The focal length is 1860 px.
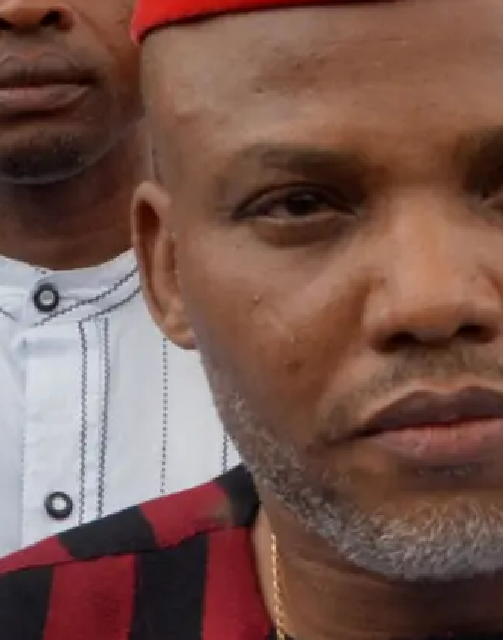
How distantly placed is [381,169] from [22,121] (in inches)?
34.3

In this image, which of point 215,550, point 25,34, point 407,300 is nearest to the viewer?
point 407,300

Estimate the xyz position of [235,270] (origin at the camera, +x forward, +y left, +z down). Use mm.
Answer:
(1374, 12, -36)

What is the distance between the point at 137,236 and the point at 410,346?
36 cm

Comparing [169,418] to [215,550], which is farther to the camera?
[169,418]

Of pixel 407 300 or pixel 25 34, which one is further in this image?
pixel 25 34

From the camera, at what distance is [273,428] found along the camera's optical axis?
1.35 meters

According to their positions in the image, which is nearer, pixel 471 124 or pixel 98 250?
pixel 471 124

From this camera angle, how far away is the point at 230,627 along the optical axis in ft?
4.88

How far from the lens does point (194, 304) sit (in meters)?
1.42

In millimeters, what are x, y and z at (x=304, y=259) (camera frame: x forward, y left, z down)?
(1333, -38, -43)

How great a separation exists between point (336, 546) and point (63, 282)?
2.94 ft

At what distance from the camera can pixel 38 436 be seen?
6.79 ft

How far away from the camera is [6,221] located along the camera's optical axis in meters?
2.19

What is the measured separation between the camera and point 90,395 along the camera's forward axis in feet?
6.89

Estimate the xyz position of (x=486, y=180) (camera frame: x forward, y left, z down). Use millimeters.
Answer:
(1303, -165, -98)

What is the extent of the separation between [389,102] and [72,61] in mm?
857

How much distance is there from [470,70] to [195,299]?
0.92 feet

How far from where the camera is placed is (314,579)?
57.3 inches

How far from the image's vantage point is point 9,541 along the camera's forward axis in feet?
6.72

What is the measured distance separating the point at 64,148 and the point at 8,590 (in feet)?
2.27

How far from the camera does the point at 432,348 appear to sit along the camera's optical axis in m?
1.25

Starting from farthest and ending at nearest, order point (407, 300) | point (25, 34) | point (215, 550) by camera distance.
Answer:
point (25, 34), point (215, 550), point (407, 300)
